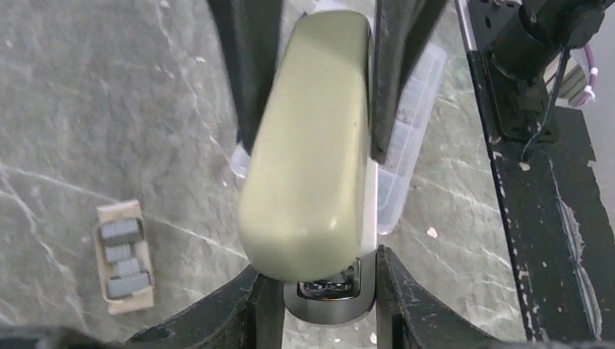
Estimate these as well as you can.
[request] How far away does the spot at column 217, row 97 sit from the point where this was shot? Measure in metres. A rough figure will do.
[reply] The camera is 0.41 metres from the spot at column 217, row 97.
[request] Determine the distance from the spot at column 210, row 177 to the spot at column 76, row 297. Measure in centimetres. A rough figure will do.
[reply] About 13 centimetres, straight-line.
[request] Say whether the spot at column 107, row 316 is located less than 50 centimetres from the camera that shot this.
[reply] yep
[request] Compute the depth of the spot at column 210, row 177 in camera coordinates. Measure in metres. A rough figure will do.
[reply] About 0.37 metres.
